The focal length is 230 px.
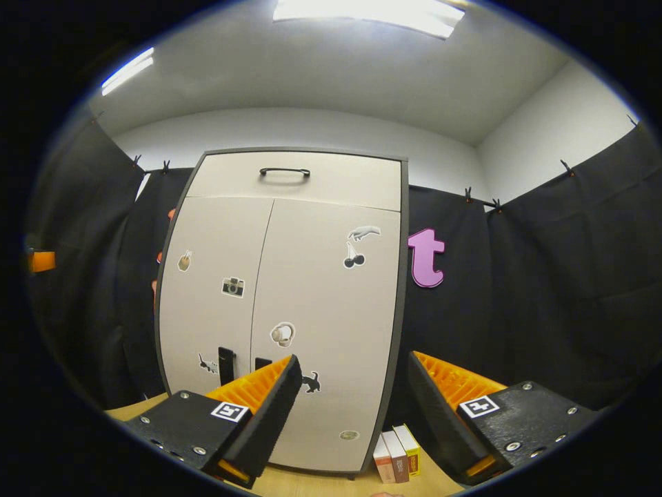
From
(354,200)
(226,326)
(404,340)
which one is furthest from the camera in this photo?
(404,340)

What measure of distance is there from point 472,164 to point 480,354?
1.568 metres

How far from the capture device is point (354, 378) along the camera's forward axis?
33.1 cm

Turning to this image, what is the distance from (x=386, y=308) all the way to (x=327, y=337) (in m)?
0.118

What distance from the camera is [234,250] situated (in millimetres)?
403

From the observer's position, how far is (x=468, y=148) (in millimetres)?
1459

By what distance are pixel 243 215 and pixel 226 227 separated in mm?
44

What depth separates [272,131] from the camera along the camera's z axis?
1533mm

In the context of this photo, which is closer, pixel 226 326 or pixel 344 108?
pixel 226 326

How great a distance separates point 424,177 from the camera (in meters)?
1.361

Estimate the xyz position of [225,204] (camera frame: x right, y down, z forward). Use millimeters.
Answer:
(-235, -110, 441)

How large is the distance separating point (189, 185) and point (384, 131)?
156.7 cm

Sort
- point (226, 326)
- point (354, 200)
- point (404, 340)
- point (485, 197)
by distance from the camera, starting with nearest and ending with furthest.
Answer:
1. point (226, 326)
2. point (354, 200)
3. point (404, 340)
4. point (485, 197)

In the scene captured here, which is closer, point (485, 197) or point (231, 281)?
point (231, 281)

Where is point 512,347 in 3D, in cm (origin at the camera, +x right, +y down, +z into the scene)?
(67.7, 42.6, 54.2)

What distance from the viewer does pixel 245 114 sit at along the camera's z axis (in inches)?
63.67

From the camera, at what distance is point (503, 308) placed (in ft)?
2.157

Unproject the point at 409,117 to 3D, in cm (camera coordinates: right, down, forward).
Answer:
(61.9, -125.6, 145.8)

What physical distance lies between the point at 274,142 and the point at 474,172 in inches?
62.31

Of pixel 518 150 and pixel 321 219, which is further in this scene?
pixel 518 150

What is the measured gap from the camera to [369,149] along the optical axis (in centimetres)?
144.7

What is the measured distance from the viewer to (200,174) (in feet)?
1.573

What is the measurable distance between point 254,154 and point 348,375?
0.593 metres
